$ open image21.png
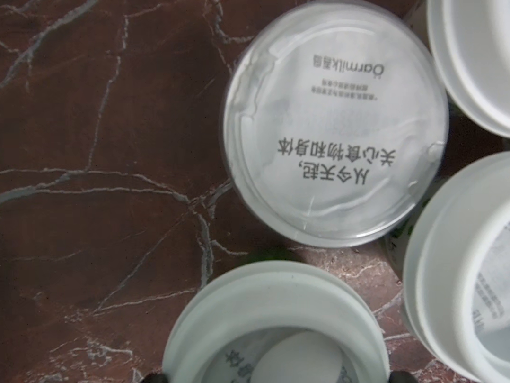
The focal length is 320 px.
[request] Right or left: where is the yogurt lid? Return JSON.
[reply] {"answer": "right"}
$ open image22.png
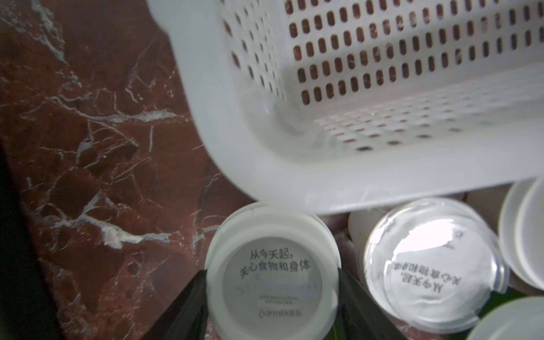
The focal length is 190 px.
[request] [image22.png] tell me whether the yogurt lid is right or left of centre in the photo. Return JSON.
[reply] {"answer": "right"}
